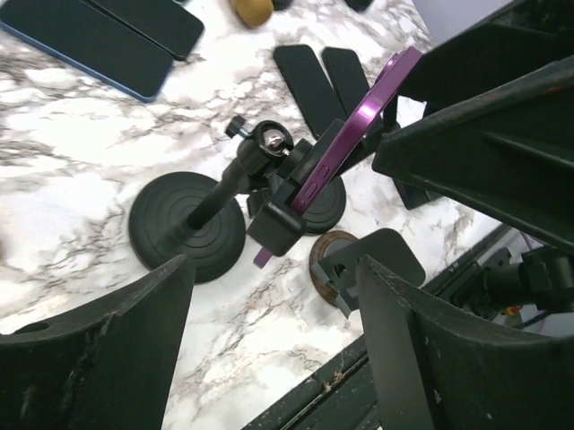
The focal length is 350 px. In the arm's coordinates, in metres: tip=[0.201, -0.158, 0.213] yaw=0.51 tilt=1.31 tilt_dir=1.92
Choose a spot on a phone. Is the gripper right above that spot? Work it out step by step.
Phone: at (359, 125)
Where the gripper would land: (169, 316)
Error right in the image ≈ 0.010 m
Error up in the image ≈ 0.043 m
Image right, in the arm's axes = (cos(yaw), sin(yaw)) = (cos(0.51), sin(0.51)) = (0.873, 0.488)
Image up, in the arm's axes = (-sin(yaw), cos(yaw)) = (-0.488, 0.873)
Move = error right × image right + error up × image up = 0.010 × (0.873, 0.488) + 0.043 × (-0.488, 0.873) = (-0.012, 0.042) m
New position = tip + move = (0.201, -0.158) + (-0.012, 0.042) = (0.189, -0.116) m
Length of the move = √((-0.012)² + 0.042²) = 0.044 m
Lined up (within 0.02 m)? 0.044 ≥ 0.02, so no
